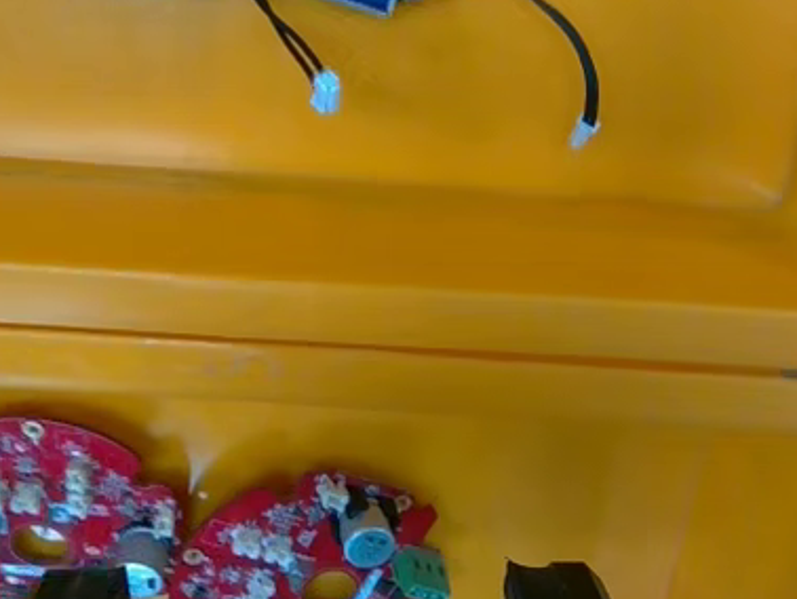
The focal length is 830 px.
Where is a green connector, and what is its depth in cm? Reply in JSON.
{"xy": [418, 574], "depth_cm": 26.9}
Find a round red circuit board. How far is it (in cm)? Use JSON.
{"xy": [247, 581], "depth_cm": 26.9}
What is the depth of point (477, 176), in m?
0.24
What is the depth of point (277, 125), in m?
0.24
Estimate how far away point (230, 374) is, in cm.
19.0
